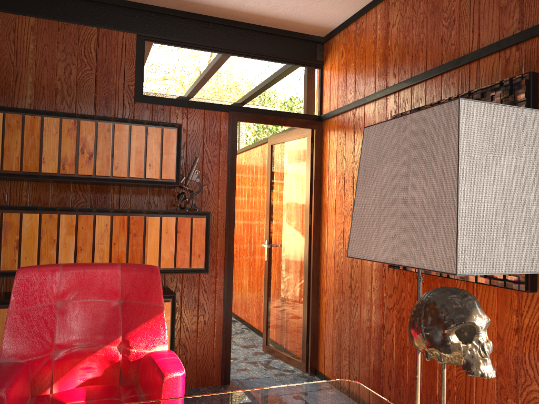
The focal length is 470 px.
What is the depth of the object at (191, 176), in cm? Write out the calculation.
Edges: (196, 157), (193, 211)
Real size ≈ 34.9 cm
Size in pixels = √((196 − 193)² + (211 − 157)²) = 54 px
Depth = focal length × real size / size in pixels = 470 × 34.9 / 54 = 303.8 cm
